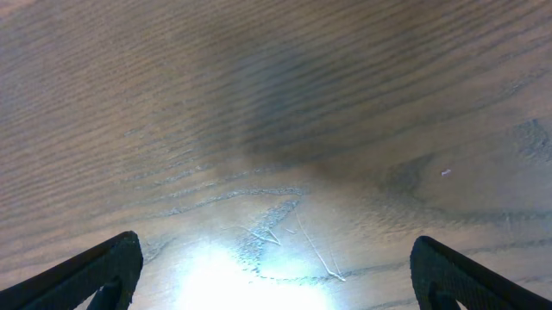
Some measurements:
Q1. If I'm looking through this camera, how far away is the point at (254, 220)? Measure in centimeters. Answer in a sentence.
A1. The depth of the point at (254, 220) is 16.3 cm.

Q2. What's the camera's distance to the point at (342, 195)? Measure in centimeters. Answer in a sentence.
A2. The depth of the point at (342, 195) is 15.7 cm.

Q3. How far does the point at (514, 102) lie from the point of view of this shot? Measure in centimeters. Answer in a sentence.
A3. The distance from the camera to the point at (514, 102) is 14.8 cm.

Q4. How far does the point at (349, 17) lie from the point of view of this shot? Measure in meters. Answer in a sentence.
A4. Looking through the camera, the point at (349, 17) is about 0.160 m away.

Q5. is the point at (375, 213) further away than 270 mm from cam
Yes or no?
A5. no

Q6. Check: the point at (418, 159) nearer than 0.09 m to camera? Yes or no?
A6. no

